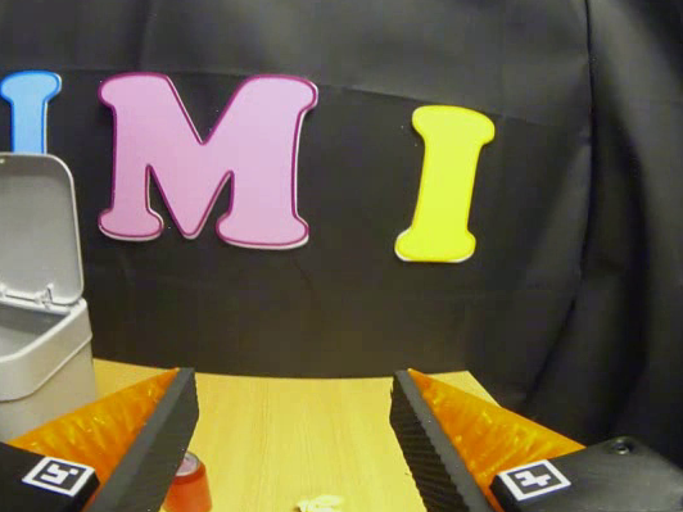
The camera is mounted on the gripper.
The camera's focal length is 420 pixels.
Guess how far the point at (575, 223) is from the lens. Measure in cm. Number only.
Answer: 78.4
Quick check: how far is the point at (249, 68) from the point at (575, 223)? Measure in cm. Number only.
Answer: 73.8
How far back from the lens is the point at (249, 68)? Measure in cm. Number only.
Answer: 56.9
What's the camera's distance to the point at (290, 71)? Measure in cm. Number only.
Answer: 58.5
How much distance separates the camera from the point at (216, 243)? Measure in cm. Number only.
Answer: 64.4
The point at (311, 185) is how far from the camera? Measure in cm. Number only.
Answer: 64.1
